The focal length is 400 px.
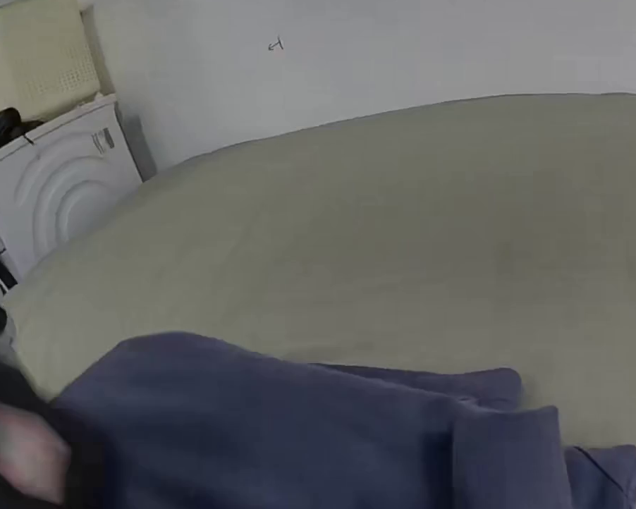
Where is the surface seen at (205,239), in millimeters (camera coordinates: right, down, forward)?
(-120, -19, 428)

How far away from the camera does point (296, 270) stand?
28.2 centimetres

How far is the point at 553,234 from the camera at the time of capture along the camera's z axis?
21.9 centimetres

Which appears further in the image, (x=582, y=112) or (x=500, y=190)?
(x=582, y=112)

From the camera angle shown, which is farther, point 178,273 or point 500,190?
point 178,273

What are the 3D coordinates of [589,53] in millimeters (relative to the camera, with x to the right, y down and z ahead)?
(593, -540, 761)

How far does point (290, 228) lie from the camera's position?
0.36 metres

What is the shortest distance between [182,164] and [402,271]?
123.8 centimetres

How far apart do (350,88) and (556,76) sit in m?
0.54

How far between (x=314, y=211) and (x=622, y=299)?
0.28 m

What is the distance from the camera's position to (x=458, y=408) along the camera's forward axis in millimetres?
108

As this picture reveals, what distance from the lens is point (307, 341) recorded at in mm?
206

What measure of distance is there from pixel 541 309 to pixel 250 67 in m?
1.21

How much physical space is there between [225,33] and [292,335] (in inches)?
47.78

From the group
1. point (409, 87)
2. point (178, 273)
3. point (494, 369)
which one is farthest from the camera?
point (409, 87)

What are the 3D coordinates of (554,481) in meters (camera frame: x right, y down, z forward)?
(0.058, 0.057, 0.076)

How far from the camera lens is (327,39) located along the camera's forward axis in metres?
1.03

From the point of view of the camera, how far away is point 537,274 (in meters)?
0.19

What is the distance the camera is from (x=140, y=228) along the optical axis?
631 millimetres

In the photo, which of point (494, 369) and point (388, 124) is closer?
point (494, 369)

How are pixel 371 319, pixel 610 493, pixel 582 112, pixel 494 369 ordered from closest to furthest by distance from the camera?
pixel 610 493, pixel 494 369, pixel 371 319, pixel 582 112

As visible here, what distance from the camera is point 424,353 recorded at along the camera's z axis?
168mm

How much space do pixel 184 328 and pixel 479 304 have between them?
0.19m
